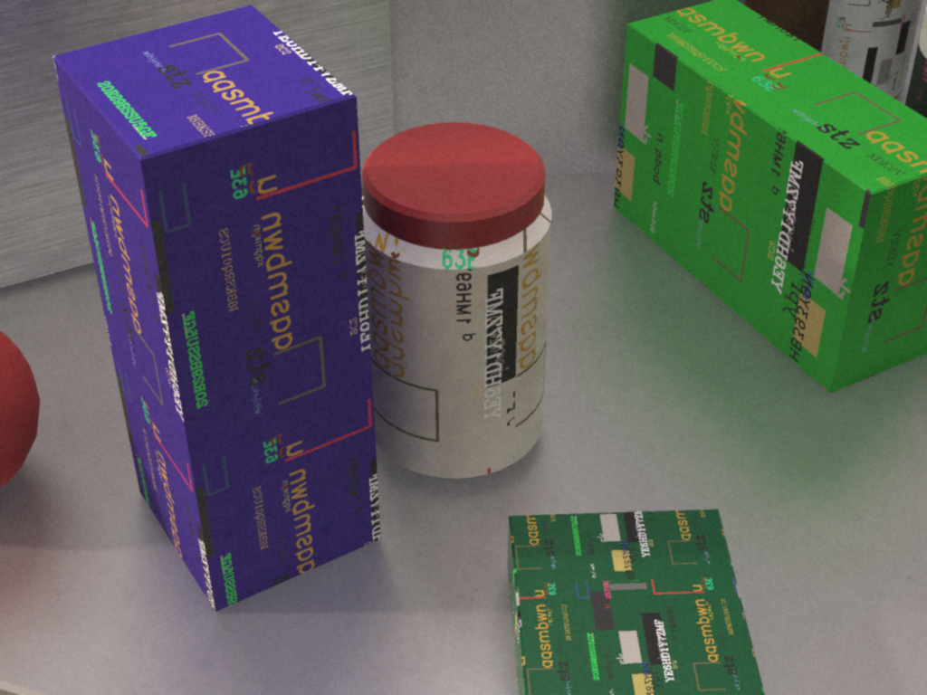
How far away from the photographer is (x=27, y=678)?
1.641 ft

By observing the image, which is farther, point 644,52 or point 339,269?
point 644,52

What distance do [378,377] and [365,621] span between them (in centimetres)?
9.4

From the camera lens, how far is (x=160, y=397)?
48.1 centimetres

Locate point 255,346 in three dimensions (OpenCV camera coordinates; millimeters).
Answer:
(-67, 0, 463)

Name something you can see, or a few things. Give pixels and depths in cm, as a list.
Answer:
- jar [456,297]: 51.2 cm

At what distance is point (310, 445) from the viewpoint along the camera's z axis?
0.502 m

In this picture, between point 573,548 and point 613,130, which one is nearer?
point 573,548

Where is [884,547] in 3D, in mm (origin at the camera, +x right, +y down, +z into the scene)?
(160, 76, 548)

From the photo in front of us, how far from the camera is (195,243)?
0.428 meters

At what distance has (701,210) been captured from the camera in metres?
0.659

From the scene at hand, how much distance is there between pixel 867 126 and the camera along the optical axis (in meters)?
0.591

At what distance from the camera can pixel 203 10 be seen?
0.641m

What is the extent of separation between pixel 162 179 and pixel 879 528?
0.309m

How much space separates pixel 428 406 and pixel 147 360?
0.115 metres

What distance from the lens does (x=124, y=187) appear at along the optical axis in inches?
16.84

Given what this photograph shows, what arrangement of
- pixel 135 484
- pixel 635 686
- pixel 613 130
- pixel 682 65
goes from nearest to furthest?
pixel 635 686 → pixel 135 484 → pixel 682 65 → pixel 613 130

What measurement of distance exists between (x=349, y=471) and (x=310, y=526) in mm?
26
